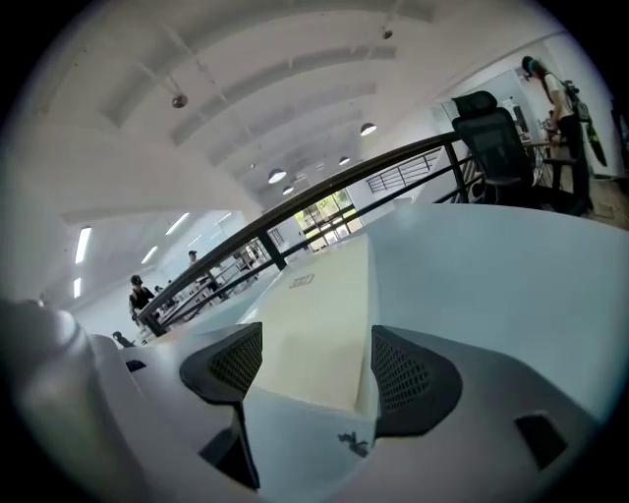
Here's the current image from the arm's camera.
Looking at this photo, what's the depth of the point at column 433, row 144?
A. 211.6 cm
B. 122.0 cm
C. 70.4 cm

C.

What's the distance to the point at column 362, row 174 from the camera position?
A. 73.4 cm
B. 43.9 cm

A.

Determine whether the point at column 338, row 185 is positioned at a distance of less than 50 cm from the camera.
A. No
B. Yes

A.

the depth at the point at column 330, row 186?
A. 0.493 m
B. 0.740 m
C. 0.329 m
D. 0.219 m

B.

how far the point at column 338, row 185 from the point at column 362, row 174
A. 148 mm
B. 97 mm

A.

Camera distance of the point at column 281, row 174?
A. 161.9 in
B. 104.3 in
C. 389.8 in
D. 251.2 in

A.

